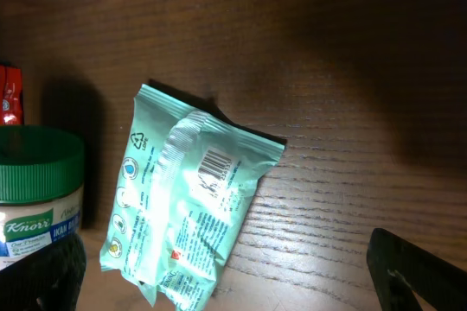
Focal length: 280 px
Would lining up on the mint-green packet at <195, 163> mean heading right?
=> No
Would lining up on the green-lidded Knorr jar mean heading right?
=> No
Work out where to send the fingers, relative to themselves, to reach the small barcode at <215, 165>. I need it in inches.
=> 0.1 in to the left, 0.3 in up, 2.1 in forward
